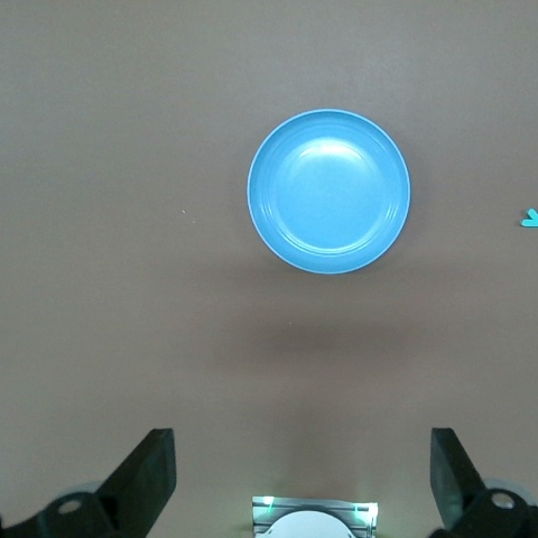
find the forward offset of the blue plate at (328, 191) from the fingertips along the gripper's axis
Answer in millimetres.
It's 390 millimetres.
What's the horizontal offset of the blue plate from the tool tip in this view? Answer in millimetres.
Probably 6 millimetres to the right.
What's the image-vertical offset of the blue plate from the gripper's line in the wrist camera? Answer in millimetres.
I'd say 132 millimetres up.
